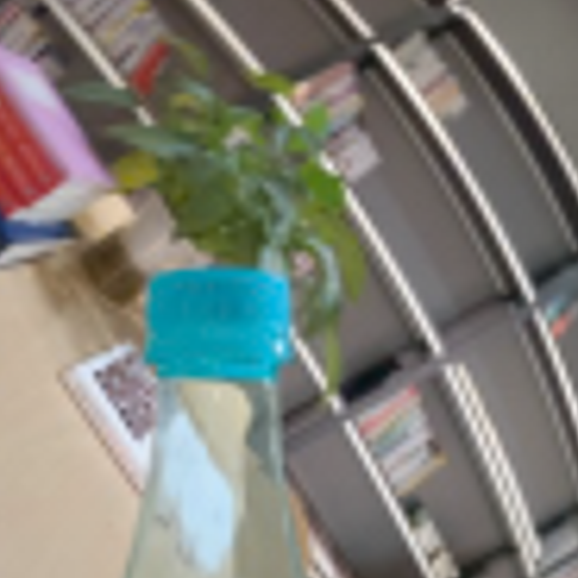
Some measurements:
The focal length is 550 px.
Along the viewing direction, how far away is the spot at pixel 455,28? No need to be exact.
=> Roughly 199 centimetres
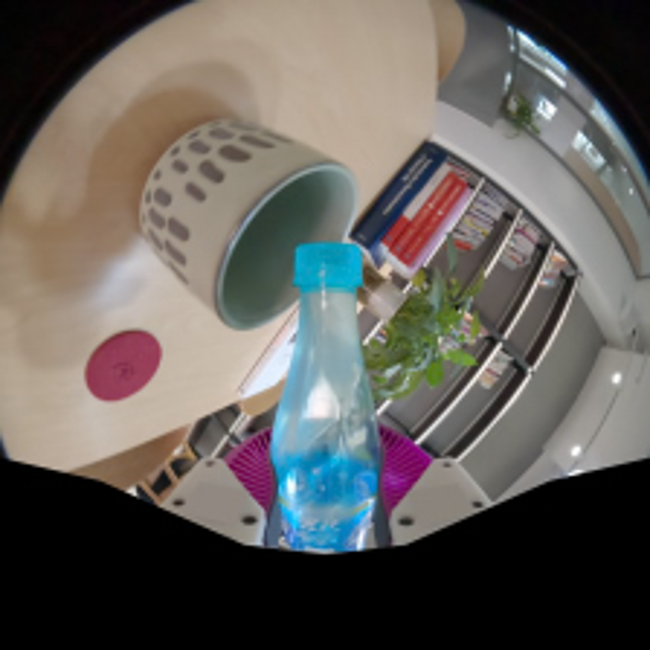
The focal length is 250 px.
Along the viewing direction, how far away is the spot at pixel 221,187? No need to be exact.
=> Roughly 8 centimetres
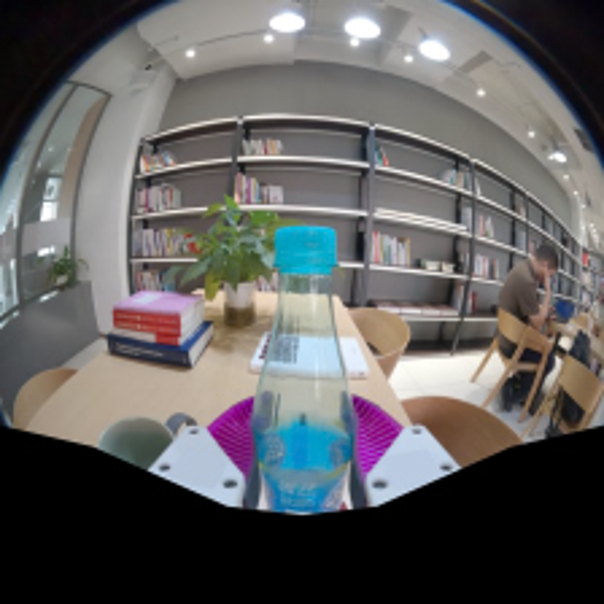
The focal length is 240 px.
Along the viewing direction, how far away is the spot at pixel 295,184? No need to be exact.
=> Roughly 189 centimetres
